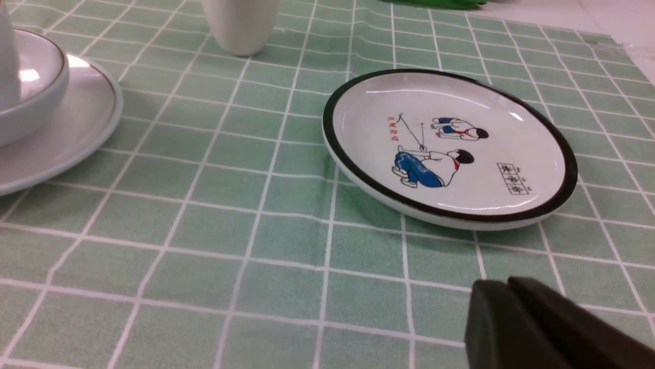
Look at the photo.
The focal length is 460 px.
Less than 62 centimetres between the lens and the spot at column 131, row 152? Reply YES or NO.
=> YES
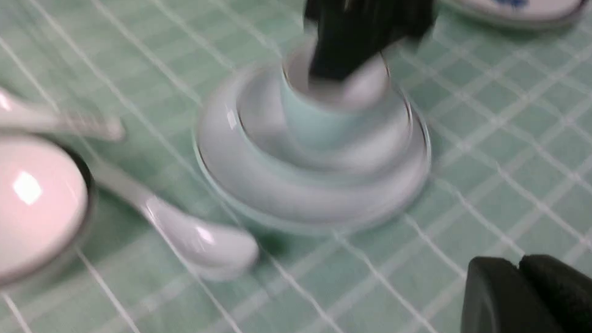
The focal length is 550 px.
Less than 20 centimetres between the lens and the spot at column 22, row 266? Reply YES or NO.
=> NO
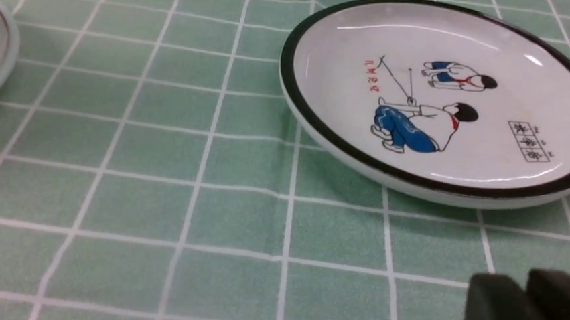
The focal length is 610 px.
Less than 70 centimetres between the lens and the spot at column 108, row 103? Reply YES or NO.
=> YES
